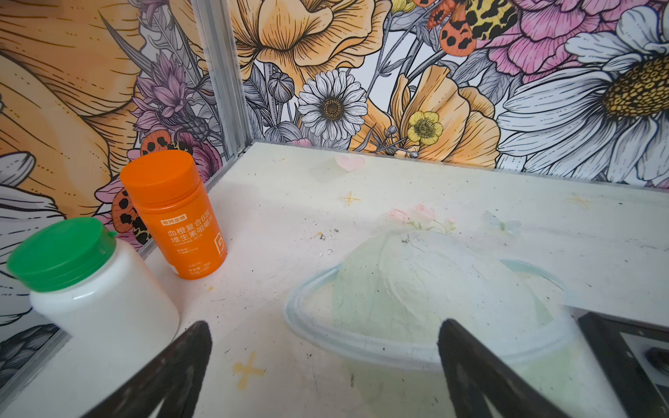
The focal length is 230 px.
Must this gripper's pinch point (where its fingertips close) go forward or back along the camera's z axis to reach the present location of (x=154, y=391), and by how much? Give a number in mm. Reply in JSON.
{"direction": "back", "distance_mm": 29}

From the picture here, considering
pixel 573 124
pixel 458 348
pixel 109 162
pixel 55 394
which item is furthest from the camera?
pixel 573 124

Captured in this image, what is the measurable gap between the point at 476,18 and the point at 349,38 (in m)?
0.175

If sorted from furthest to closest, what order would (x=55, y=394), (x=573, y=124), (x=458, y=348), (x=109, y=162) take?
1. (x=573, y=124)
2. (x=109, y=162)
3. (x=55, y=394)
4. (x=458, y=348)

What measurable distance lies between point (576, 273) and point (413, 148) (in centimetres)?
27.7

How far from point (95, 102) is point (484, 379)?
1.206ft

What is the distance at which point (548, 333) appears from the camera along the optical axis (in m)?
0.201

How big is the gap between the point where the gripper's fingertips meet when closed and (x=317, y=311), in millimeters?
126

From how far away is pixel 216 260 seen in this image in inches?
9.35

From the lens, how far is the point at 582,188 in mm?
357

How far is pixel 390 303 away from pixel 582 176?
1.472 feet

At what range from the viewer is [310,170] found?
386 mm

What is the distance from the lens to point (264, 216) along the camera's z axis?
11.96 inches

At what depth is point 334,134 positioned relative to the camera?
0.465 metres

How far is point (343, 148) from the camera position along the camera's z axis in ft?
1.570

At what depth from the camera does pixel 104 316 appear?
14.3cm

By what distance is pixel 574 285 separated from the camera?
23.5 centimetres

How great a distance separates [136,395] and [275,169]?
34.0 cm

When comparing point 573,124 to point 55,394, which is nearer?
point 55,394

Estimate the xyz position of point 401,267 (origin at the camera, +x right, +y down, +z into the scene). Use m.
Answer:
(0.079, 0.066, 0.248)

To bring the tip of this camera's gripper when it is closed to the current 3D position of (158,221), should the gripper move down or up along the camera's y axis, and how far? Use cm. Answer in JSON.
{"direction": "up", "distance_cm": 3.6}

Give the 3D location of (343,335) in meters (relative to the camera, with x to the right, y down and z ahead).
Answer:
(0.014, 0.106, 0.198)

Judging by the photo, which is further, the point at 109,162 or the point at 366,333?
the point at 109,162

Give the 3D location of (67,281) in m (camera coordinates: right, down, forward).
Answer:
(-0.138, 0.041, 0.126)

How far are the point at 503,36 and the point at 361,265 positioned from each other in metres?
0.355

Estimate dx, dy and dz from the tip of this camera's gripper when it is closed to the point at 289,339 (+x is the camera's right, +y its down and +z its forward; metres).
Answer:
(-0.030, 0.056, 0.101)

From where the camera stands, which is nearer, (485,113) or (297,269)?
(297,269)
